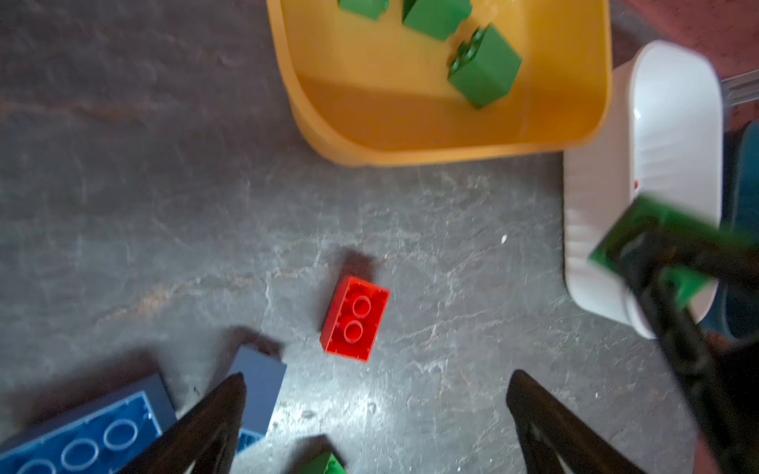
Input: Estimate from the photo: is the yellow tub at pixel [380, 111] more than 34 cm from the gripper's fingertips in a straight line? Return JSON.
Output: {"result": false}
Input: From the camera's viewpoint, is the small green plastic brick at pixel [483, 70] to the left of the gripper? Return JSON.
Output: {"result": false}
